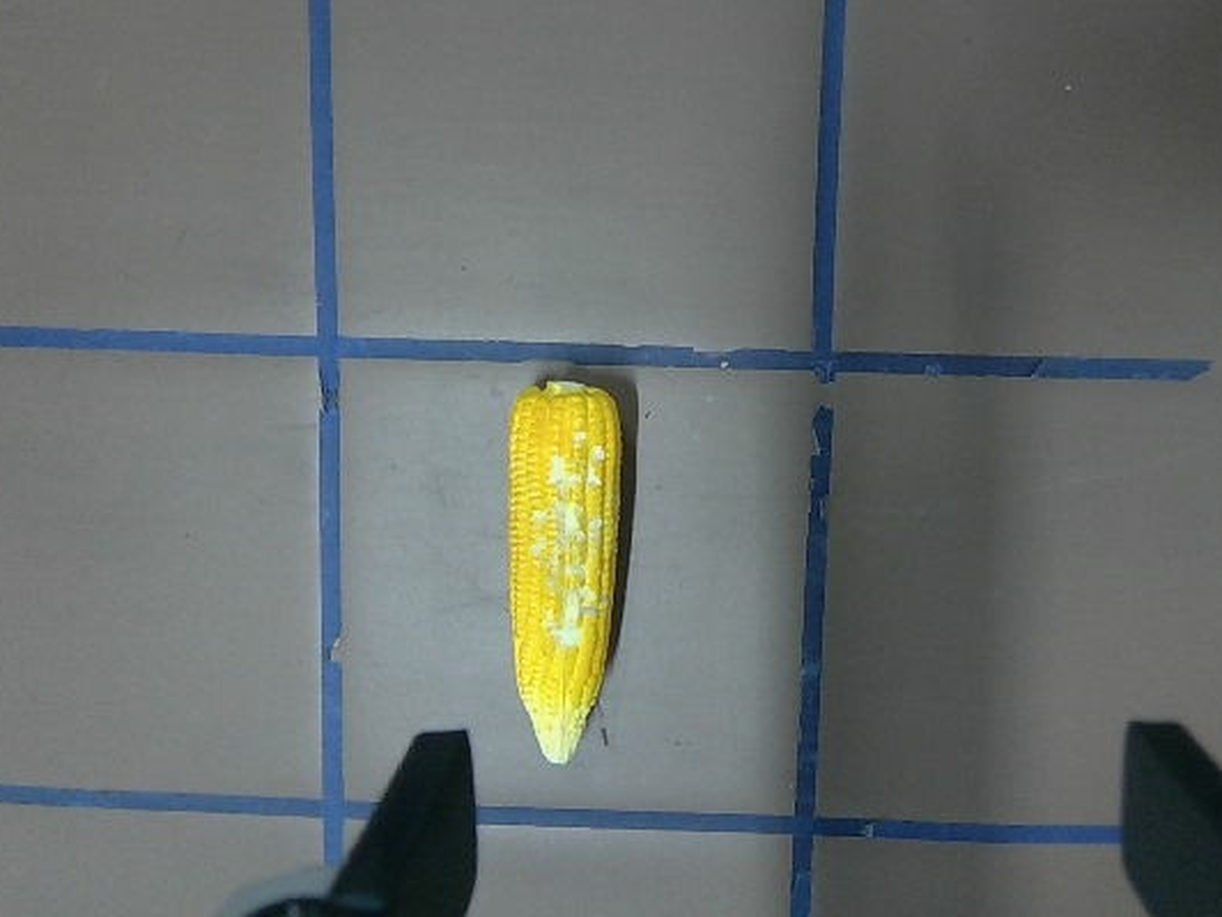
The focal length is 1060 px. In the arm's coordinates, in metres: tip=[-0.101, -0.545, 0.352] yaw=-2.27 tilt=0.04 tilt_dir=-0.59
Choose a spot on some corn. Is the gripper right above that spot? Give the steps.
Corn: pixel (566, 424)
Spot straight below the gripper: (741, 431)
Error right in the image ≈ -0.079 m
Error up in the image ≈ 0.011 m
Image right, in the arm's axes = (cos(yaw), sin(yaw)) = (cos(-2.27), sin(-2.27)) = (-0.644, -0.765)
Image up, in the arm's axes = (-sin(yaw), cos(yaw)) = (0.765, -0.644)
Move = error right × image right + error up × image up = -0.079 × (-0.644, -0.765) + 0.011 × (0.765, -0.644) = (0.059, 0.053) m
Target = tip + move = (-0.101, -0.545) + (0.059, 0.053) = (-0.042, -0.492) m
Length of the move = √(0.059² + 0.053²) = 0.079 m
Lined up (within 0.02 m)? 0.079 ≥ 0.02, so no
